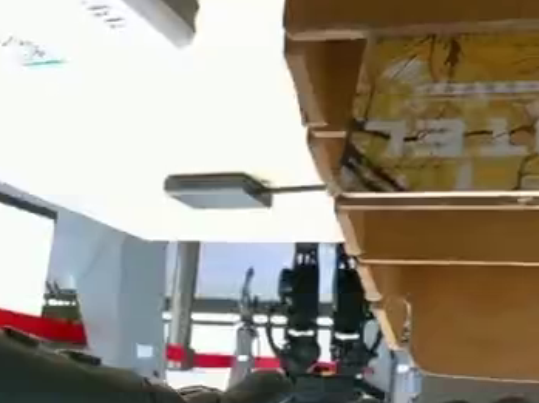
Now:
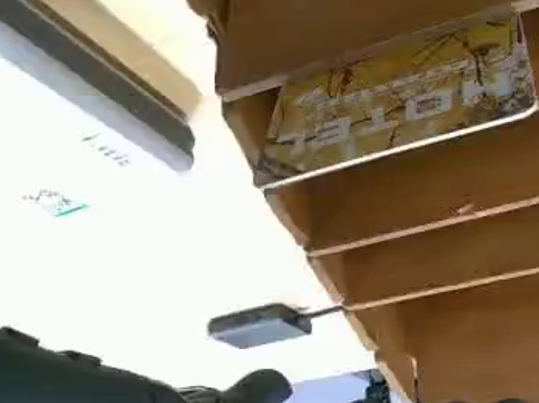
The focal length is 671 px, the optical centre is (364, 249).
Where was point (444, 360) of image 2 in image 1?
[438, 311]
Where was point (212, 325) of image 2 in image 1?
[170, 181]
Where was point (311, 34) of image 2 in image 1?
out of view
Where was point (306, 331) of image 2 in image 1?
[266, 204]
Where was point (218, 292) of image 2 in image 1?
[184, 155]
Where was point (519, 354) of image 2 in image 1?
[519, 322]
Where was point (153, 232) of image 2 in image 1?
[127, 88]
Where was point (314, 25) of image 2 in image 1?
out of view
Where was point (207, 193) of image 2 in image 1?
[197, 61]
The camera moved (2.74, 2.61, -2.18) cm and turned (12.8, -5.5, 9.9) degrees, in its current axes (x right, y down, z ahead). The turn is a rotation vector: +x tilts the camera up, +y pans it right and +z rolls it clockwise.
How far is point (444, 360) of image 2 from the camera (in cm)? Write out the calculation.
In image 1: (438, 311)
Lens distortion: small
With the camera's turn undone = (438, 311) rotated by (-12.8, 5.5, -9.9) degrees = (533, 449)
Shift in x = 533 − 444 = 89 px
Pixels from centre = 533 − 364 = 169 px
Depth = (focal length × move right − pixels from centre × move ahead) ÷ shift = (671 × 2.74 − 169 × (-2.18)) ÷ 89 = (1838.54 − (-368.42)) ÷ 89 = 2206.96 ÷ 89 = 24.8 cm
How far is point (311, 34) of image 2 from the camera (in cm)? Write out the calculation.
In image 1: out of view, so can't triangulate
Estimated depth ≈ 15.1 cm
